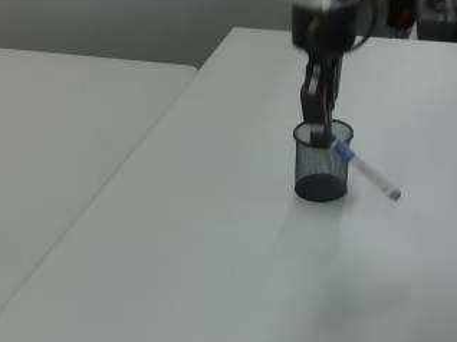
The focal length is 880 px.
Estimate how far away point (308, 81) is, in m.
1.047
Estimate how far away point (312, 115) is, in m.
1.048
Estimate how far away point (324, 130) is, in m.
1.078
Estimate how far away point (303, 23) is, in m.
0.999
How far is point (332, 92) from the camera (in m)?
1.044
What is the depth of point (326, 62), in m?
1.013
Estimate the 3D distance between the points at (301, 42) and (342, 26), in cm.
5.1
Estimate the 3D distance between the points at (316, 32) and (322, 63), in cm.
3.7
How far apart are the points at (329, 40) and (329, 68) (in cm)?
4.2
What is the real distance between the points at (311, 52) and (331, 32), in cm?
3.3
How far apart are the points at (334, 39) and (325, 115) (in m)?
0.091
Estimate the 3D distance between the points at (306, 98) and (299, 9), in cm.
10.1
